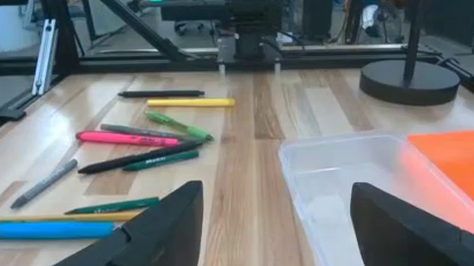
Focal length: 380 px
<question>What is the lateral distance, with direction, from the gripper tips to the grey pen @ (70, 165), in inches? No need to be exact. Count right as positive.</question>
<answer>-8</answer>
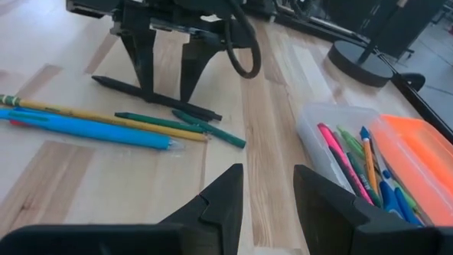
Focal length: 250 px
<question>What is the lateral distance, with direction, from the gripper tips to the blue marker @ (82, 128), in inches? No need to be exact. Use signs: + is right.</question>
<answer>-6</answer>
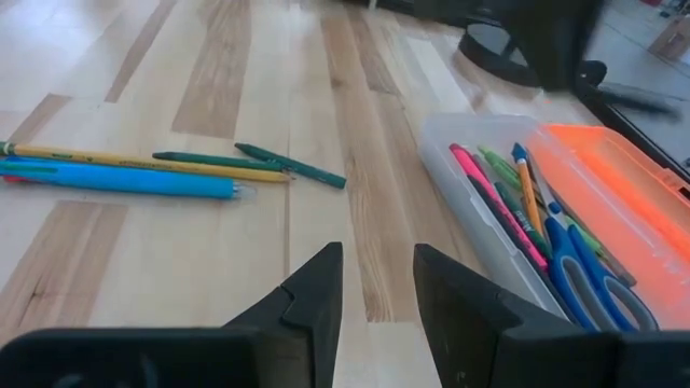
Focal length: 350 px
<question>What is the lateral distance, with direction, from the gripper tips to the green pen @ (257, 152), in inches? No need to be exact. Positive means right.</question>
<answer>-3</answer>
